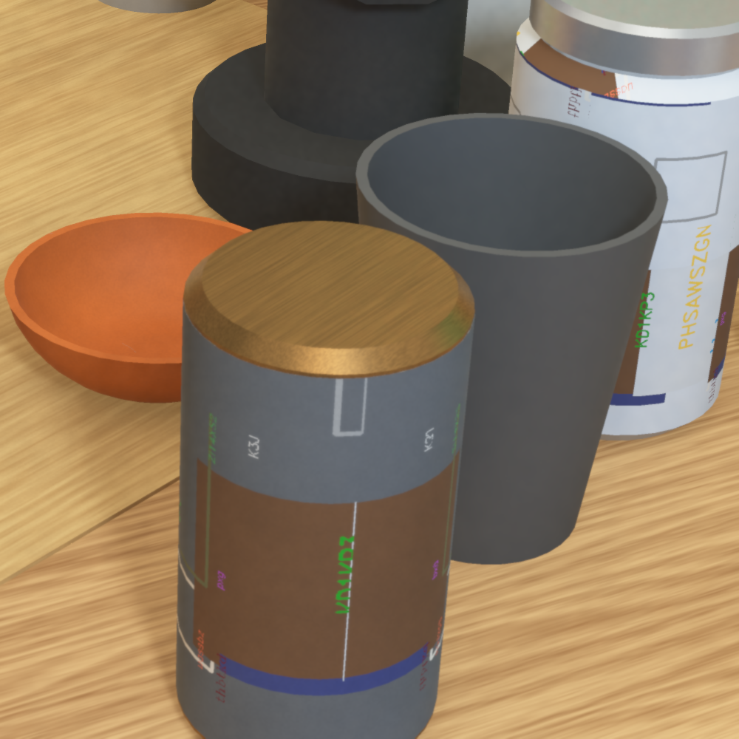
> Figure out whether the cup at column 525, row 300 or pixel column 271, row 324 is nearer the camera. Answer in a sentence.
In this photo, of pixel column 271, row 324 and the cup at column 525, row 300, the one closer to the camera is pixel column 271, row 324.
> Figure out whether pixel column 151, row 684 or the bowl at column 113, row 298 is nearer the camera. Answer in a sentence.
In this photo, of the bowl at column 113, row 298 and pixel column 151, row 684, the one closer to the camera is pixel column 151, row 684.
> Figure out whether pixel column 470, row 467 or the can at column 318, row 482 is nearer the camera. Answer in a sentence.
In this photo, of the can at column 318, row 482 and pixel column 470, row 467, the one closer to the camera is the can at column 318, row 482.
> Figure out whether pixel column 635, row 226 or pixel column 244, row 220 is nearer the camera. Answer in a sentence.
In this photo, of pixel column 244, row 220 and pixel column 635, row 226, the one closer to the camera is pixel column 635, row 226.
> Figure out whether pixel column 175, row 560 or pixel column 208, row 542 is nearer the camera. Answer in a sentence.
In this photo, of pixel column 208, row 542 and pixel column 175, row 560, the one closer to the camera is pixel column 208, row 542.
